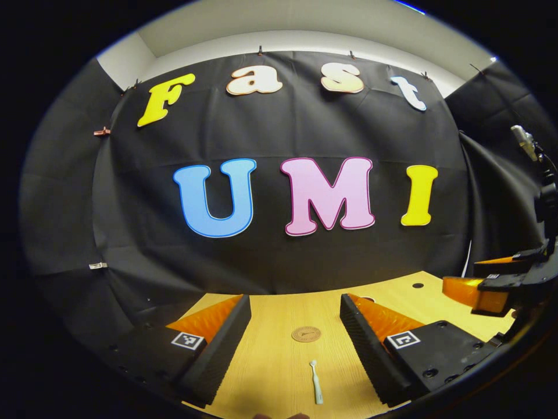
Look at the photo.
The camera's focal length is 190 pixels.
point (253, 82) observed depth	67.0 centimeters.
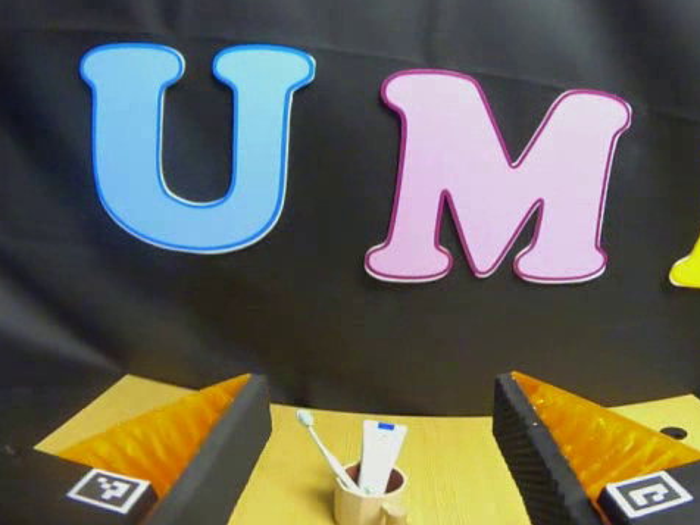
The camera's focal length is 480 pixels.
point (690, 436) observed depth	62.6 centimeters.
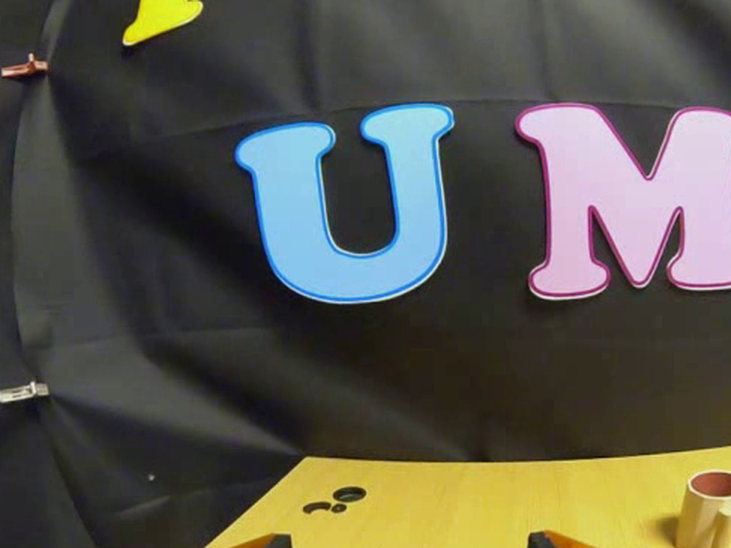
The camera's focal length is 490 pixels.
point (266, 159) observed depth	73.2 centimeters.
